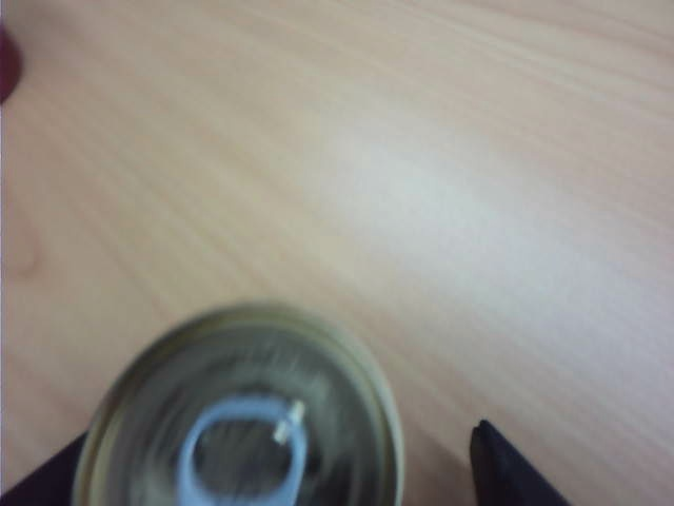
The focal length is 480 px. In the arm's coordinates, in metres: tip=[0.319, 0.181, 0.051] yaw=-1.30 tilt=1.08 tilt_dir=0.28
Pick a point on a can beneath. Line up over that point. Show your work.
Can beneath: at (256, 406)
Spot straight below the gripper: (298, 438)
Gap right in the image ≈ -0.007 m
Gap up in the image ≈ 0.003 m
Image right, in the arm's axes = (cos(yaw), sin(yaw)) = (cos(-1.30), sin(-1.30)) = (0.267, -0.964)
Image up, in the arm's axes = (-sin(yaw), cos(yaw)) = (0.964, 0.267)
Move = gap right × image right + gap up × image up = -0.007 × (0.267, -0.964) + 0.003 × (0.964, 0.267) = (0.001, 0.008) m
Goal = tip + move = (0.319, 0.181) + (0.001, 0.008) = (0.320, 0.189) m
Length of the move = √(0.001² + 0.008²) = 0.008 m
Lined up before moving (within 0.02 m)? 0.008 < 0.02, so yes
